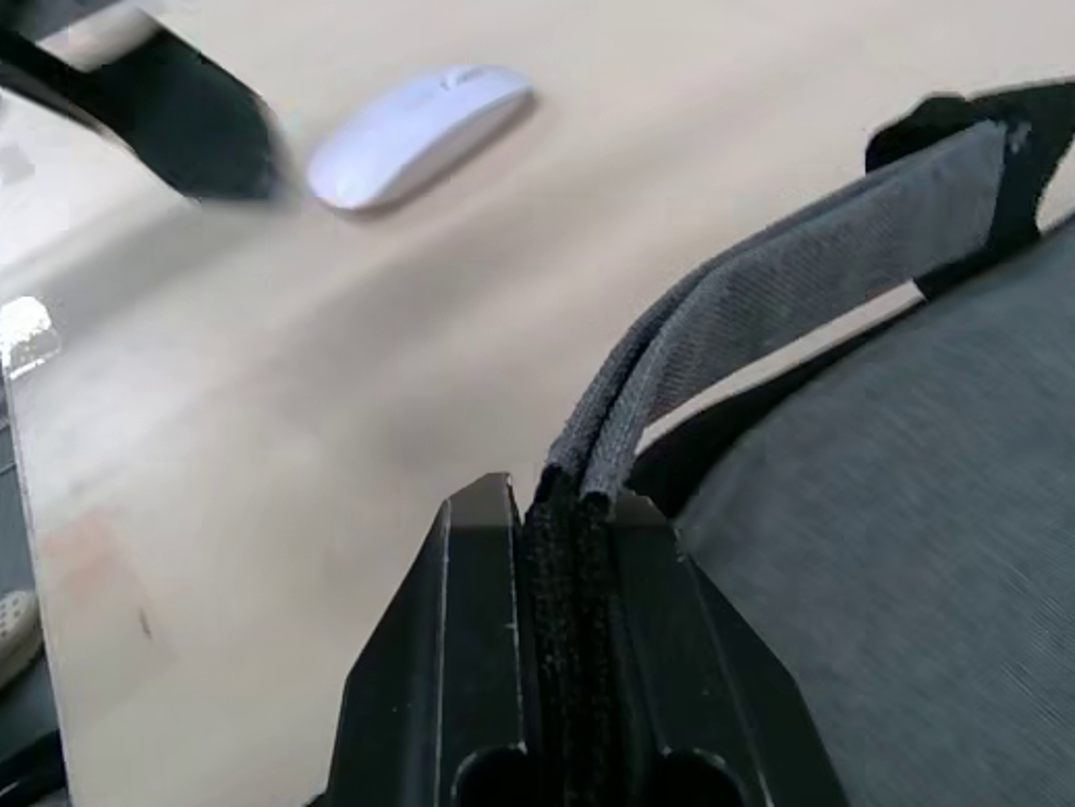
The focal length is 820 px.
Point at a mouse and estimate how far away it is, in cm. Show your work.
Pixel: (418, 129)
Opposite edges: (317, 198), (508, 69)
Size in the image = √((508 - 317)² + (198 - 69)²) = 230 px
Real size ≈ 10.4 cm
Depth = focal length × real size / size in the image = 820 × 10.4 / 230 = 37.1 cm
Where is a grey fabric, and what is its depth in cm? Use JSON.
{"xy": [912, 523], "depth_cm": 12.4}
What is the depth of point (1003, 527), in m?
0.12
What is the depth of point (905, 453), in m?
0.13
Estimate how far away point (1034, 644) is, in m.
0.11
